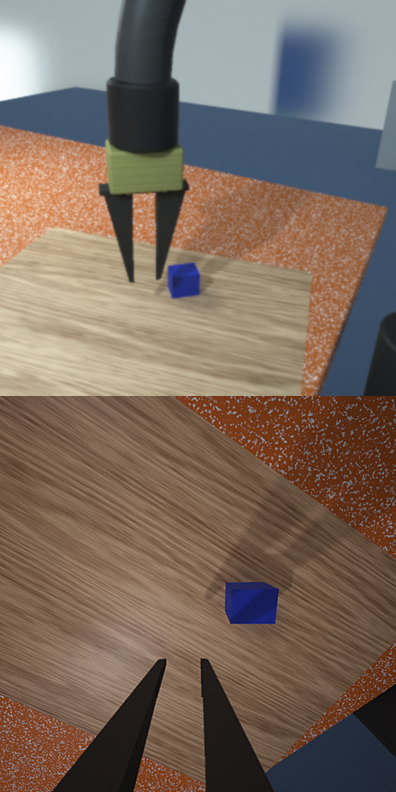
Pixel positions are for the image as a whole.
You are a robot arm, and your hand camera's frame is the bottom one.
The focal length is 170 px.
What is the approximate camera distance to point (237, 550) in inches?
5.50

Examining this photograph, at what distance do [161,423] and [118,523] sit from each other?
77mm

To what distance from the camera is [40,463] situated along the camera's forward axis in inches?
4.94

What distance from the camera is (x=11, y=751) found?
196mm

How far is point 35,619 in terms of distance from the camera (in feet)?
0.511

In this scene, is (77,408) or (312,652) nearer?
(77,408)

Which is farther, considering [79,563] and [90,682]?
[90,682]

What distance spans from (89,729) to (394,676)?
326 millimetres

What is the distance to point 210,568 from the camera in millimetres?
143

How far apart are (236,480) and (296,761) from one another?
1.931 m

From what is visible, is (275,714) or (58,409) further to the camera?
(275,714)

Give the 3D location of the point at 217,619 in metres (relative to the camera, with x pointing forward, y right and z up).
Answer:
(0.154, 0.019, -0.024)

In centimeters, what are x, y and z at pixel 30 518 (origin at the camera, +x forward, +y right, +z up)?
(13.5, -13.5, 6.1)

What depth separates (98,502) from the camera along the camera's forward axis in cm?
13.2

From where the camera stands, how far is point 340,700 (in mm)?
175

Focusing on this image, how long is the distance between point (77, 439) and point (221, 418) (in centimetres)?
10.5

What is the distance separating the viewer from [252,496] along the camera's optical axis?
13.0 centimetres

